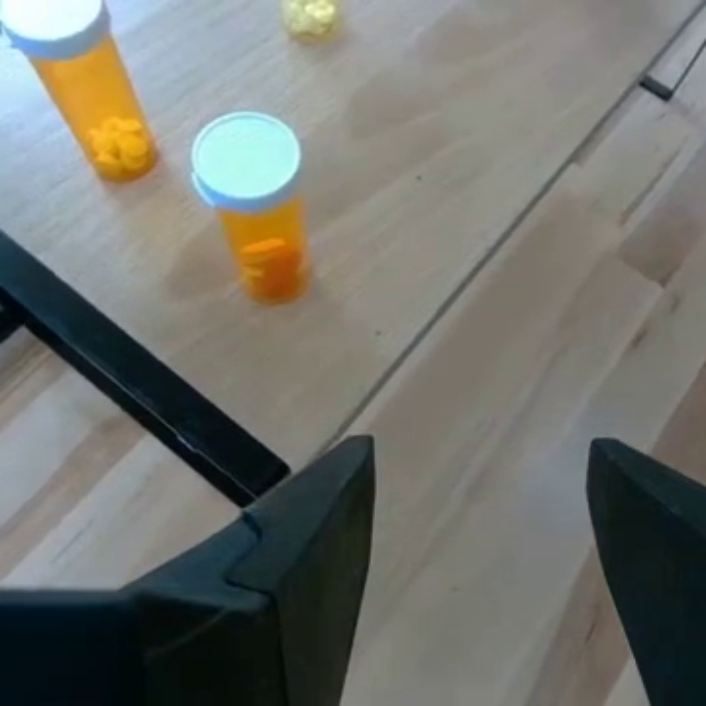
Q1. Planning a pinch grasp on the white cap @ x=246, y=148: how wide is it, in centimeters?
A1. About 2.5 cm.

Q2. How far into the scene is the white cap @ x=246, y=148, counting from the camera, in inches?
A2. About 6.1 in.

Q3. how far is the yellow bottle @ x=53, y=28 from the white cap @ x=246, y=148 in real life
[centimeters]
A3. About 6.2 cm.

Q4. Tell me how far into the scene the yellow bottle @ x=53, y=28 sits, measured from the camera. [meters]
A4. About 0.162 m.

